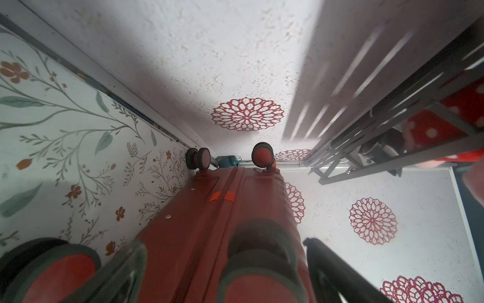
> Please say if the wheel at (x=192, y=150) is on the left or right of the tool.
Left
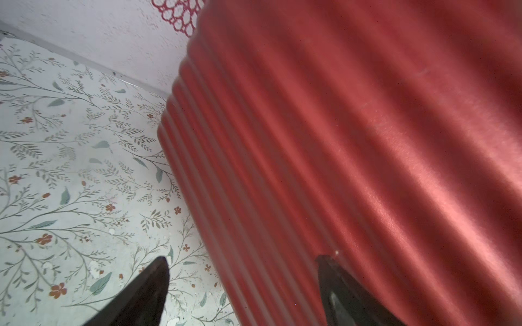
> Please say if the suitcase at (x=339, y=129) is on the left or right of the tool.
Right
